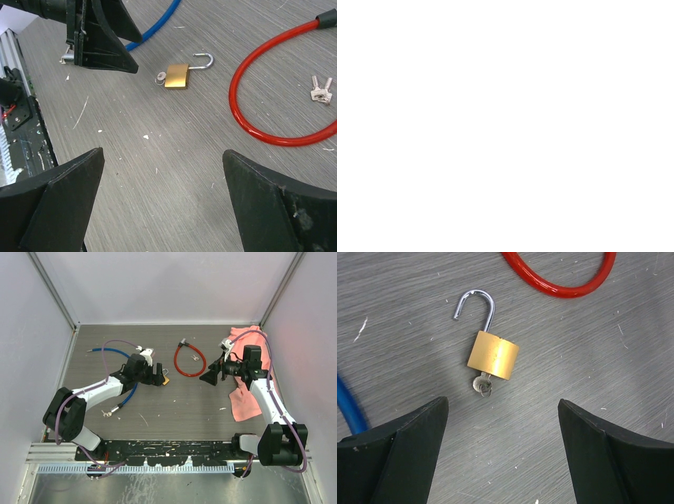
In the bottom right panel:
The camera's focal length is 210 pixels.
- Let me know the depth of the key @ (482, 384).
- 21.6 cm, roughly.
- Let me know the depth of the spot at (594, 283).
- 26.0 cm, roughly.
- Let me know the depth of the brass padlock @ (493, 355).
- 21.1 cm, roughly.
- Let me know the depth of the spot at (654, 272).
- 30.7 cm, roughly.
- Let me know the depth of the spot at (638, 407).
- 30.5 cm, roughly.
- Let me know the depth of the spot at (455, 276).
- 21.2 cm, roughly.
